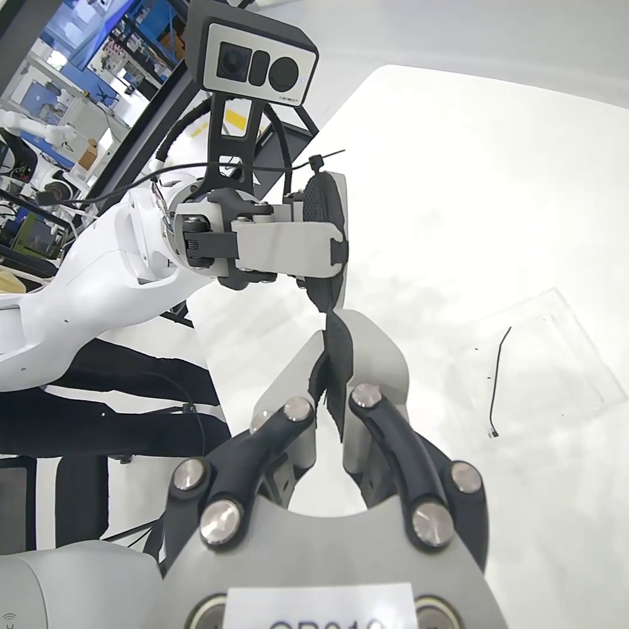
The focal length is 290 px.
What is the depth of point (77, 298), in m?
0.28
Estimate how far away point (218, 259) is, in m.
0.14
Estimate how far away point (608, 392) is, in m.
0.21
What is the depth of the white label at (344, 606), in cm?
5.1
